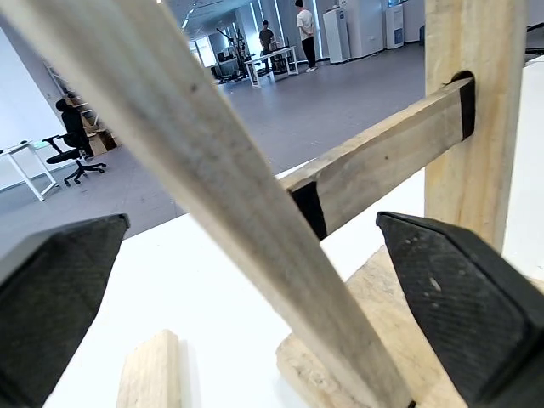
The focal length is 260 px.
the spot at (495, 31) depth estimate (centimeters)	10.4
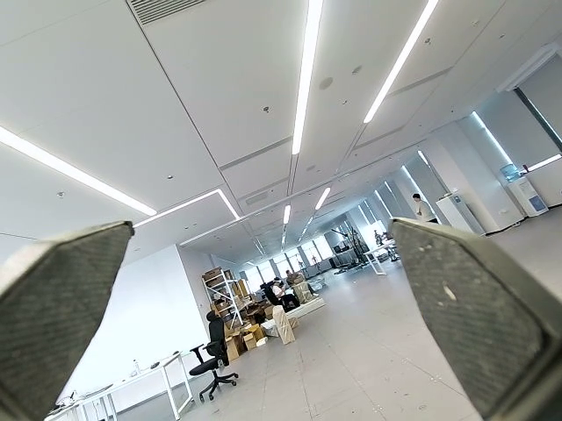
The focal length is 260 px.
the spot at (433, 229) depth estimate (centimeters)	6.9
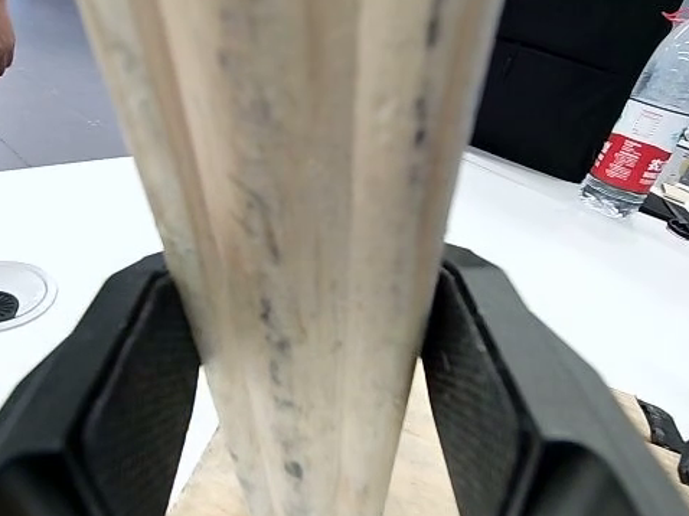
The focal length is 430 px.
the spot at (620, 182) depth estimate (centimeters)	58.9
